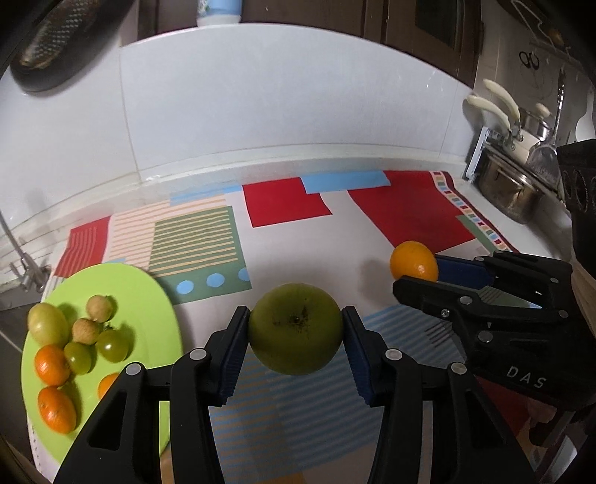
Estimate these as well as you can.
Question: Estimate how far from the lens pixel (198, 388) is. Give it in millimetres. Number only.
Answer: 61

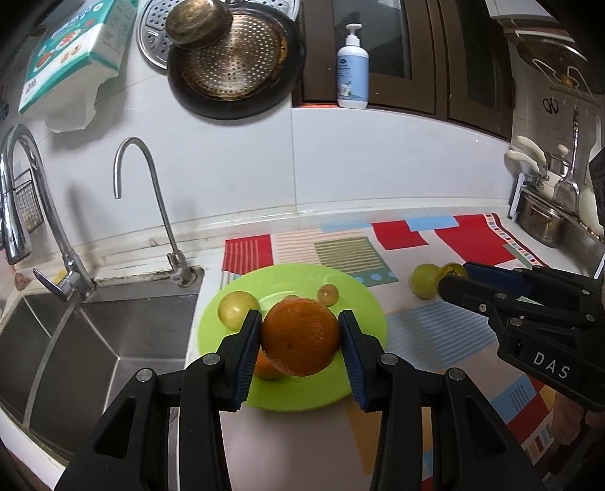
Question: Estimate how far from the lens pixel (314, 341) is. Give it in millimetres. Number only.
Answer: 103

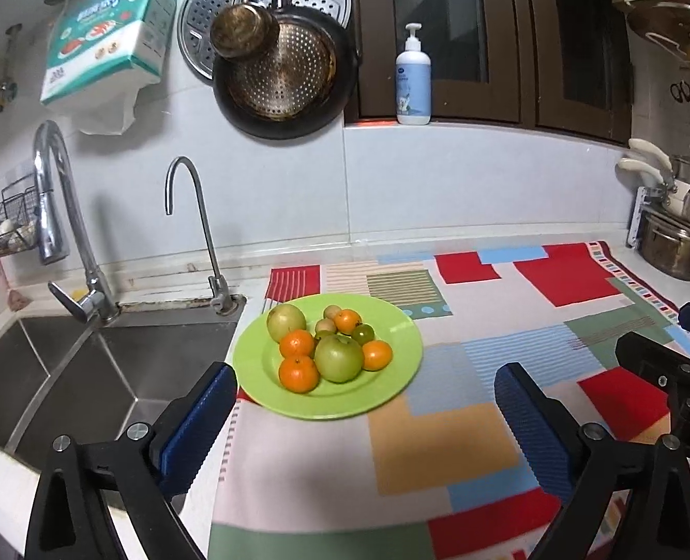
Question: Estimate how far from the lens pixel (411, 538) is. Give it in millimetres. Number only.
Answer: 176

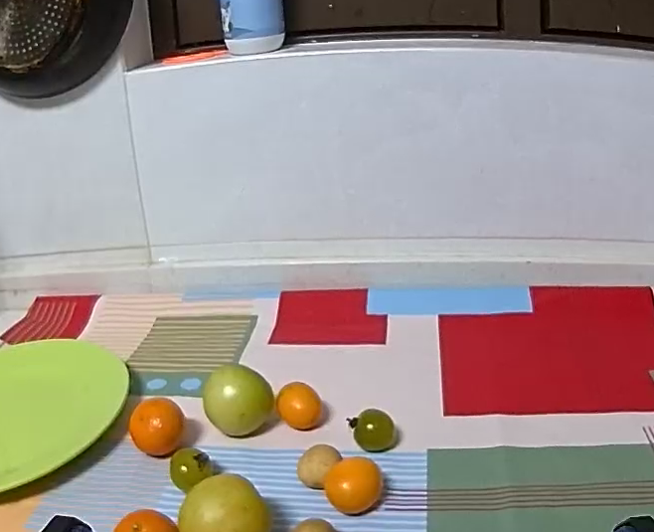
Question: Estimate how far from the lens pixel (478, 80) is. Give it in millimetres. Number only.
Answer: 541

